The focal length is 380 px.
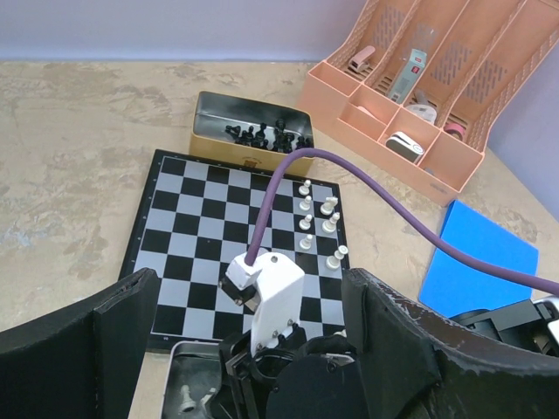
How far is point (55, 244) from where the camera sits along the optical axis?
1.403 feet

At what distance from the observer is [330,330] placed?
1.450 ft

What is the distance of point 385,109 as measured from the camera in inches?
26.19

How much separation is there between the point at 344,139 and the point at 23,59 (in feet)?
1.83

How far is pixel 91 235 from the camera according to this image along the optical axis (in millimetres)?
447

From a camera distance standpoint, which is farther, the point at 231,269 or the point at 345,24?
the point at 345,24

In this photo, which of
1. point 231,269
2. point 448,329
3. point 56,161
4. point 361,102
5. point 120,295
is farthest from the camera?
point 361,102

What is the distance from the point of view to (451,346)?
73 mm

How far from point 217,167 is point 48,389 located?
487 millimetres

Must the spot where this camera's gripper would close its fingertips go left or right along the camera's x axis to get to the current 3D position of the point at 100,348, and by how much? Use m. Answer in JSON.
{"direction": "left", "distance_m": 0.036}

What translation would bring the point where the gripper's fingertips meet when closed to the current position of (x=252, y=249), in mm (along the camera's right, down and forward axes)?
(-11, 4, 139)

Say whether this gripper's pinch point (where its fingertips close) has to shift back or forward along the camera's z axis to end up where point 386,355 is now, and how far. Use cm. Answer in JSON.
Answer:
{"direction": "back", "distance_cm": 4.6}

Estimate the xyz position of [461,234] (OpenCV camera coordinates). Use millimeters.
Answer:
(297, 41, 614)

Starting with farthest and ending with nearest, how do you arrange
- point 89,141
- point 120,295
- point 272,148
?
point 272,148 > point 89,141 > point 120,295

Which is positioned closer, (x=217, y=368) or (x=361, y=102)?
(x=217, y=368)

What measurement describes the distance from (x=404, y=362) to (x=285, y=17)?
801 mm

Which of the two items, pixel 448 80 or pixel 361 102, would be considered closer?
pixel 361 102

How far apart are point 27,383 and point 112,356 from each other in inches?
1.45

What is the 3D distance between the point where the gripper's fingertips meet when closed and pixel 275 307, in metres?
0.14

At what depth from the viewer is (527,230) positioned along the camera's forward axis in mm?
692

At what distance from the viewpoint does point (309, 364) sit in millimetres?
190

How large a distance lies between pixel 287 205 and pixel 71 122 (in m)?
0.34

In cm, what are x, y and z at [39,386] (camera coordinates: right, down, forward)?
(-4.6, 3.4, 7.1)

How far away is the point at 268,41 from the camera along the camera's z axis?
792 mm

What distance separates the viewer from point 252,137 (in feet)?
2.03

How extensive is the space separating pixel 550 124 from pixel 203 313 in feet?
2.57

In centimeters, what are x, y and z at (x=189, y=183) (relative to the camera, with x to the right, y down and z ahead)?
(-12.4, -3.5, 51.5)
